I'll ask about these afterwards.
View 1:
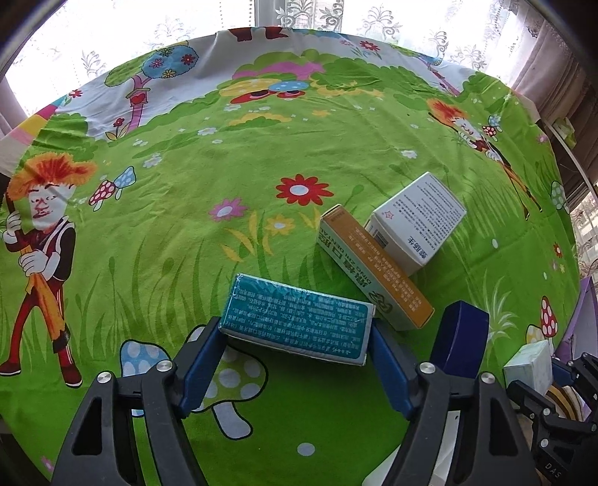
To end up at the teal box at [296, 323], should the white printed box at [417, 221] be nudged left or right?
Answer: left
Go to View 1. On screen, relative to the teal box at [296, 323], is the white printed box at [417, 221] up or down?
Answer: up
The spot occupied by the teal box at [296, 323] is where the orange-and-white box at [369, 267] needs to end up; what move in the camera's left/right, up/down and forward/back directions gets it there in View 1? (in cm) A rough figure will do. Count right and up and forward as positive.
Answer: -4, -2, -1
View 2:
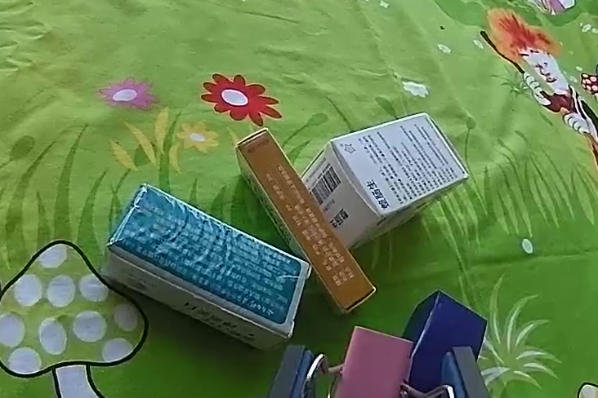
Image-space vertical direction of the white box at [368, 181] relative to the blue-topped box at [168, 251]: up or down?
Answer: up
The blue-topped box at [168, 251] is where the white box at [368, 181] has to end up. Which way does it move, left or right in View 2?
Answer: left
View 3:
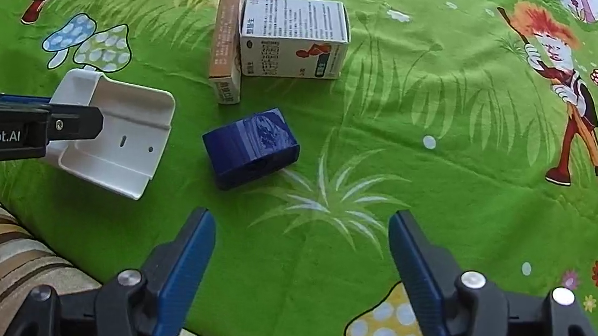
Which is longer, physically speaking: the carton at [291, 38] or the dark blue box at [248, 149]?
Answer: carton
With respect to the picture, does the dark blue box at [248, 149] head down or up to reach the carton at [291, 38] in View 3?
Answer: up
